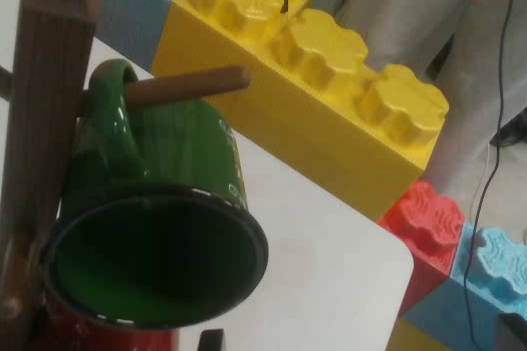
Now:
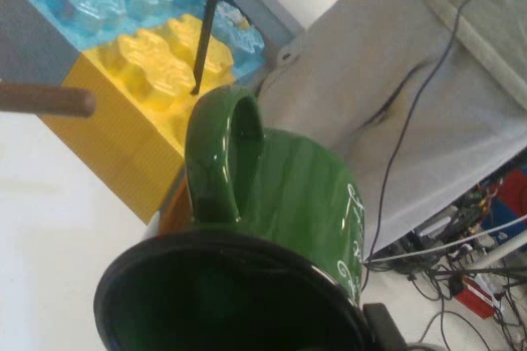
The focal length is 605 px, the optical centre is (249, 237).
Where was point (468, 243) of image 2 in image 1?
out of view
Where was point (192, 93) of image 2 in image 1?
[281, 12]
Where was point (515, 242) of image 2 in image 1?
out of view
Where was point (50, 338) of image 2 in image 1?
hidden
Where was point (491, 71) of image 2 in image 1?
out of view
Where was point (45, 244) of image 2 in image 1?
hidden
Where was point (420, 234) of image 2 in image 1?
out of view
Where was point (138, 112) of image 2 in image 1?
[235, 46]
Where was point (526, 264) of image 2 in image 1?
out of view
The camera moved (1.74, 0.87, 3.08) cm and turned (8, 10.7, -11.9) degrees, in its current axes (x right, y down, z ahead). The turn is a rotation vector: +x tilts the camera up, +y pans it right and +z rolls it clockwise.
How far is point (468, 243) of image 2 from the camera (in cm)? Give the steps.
In image 1: out of view, so can't triangulate
Depth by eye ≈ 208.7 cm
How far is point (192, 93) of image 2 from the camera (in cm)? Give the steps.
In image 1: (281, 12)
Lens distortion: small
Corrected for the turn = (281, 12) rotated by (-8, -10.7, 11.9) degrees = (205, 103)
Parallax in x = 205 − 192 = 13 px
Pixels from centre = 205 − 249 = -44 px
Depth = (focal length × move right − pixels from centre × move ahead) ÷ parallax = (605 × 1.74 − (-44) × 3.08) ÷ 13 = (1052.7 − (-135.52)) ÷ 13 = 1188.22 ÷ 13 = 91.4 cm
